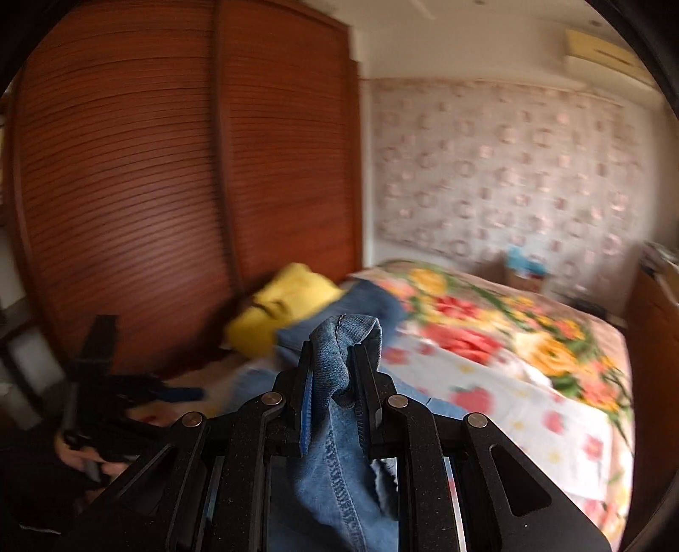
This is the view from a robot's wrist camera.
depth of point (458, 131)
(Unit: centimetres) Close to 158.7 cm.
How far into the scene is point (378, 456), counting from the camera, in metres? Somewhere near 0.063 m.
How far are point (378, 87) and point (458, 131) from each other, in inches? Around 32.5 in, point to point.
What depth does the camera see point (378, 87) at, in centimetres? Maybe 181.4 cm.
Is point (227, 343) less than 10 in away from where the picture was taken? No.
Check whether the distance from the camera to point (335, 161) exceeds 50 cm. Yes.
